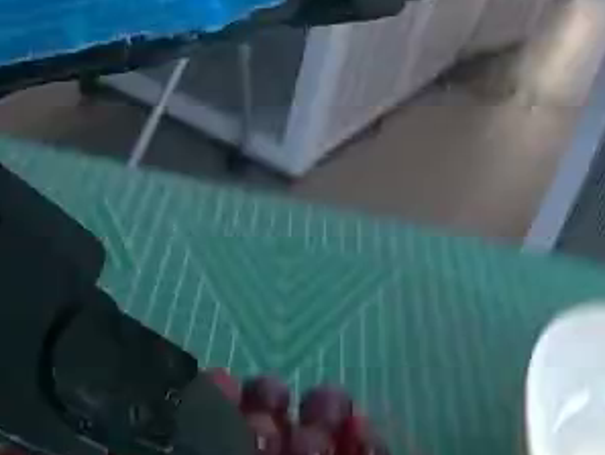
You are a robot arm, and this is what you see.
Input: how much further back is point (243,309) compared to point (363,443)
I need it in m. Roughly is fine.
Output: approximately 0.12 m
Input: How long would a straight line from point (500,392) to point (457,364) be (m)? Roughly is fine.
Output: approximately 0.02 m
Input: What's the spatial distance between point (479,417) and point (363,443) (m)? Roughly is fine.
Output: approximately 0.11 m
Input: Please determine how far apart point (214,251) and point (243,309) are. I need it in m. Roughly is fine.
Output: approximately 0.04 m
